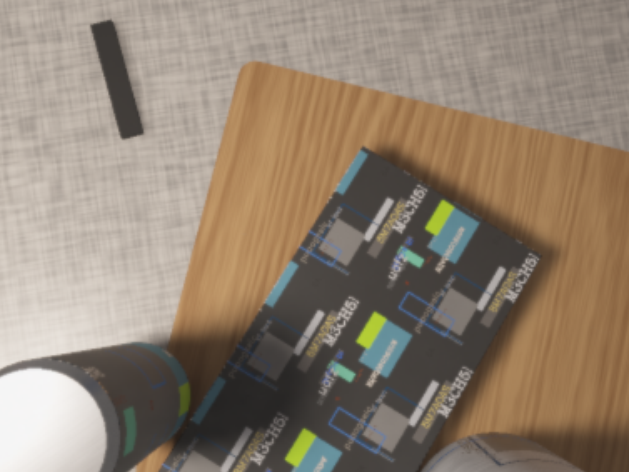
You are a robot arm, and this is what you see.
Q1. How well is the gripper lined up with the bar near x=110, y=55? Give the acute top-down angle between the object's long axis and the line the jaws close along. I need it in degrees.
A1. ~74°

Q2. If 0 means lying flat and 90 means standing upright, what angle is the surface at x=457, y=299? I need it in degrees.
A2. ~0°

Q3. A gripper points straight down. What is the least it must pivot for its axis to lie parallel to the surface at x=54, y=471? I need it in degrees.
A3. ~90°

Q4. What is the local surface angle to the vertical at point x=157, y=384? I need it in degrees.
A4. ~0°

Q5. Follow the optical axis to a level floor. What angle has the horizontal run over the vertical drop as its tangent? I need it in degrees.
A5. ~8°

